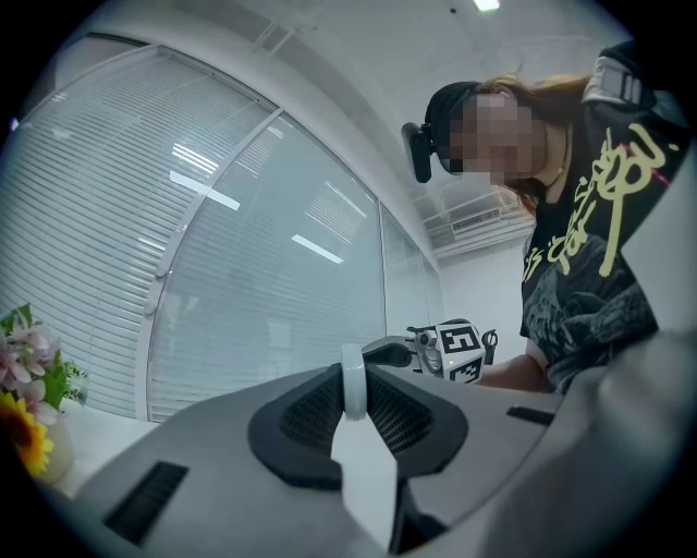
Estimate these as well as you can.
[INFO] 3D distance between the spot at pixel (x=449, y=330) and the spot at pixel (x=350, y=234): 84.1 cm.
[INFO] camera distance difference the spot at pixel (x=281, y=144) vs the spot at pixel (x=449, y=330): 46.9 cm.
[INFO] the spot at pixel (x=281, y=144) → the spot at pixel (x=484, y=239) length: 327.5 cm.
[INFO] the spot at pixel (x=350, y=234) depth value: 98.1 cm.
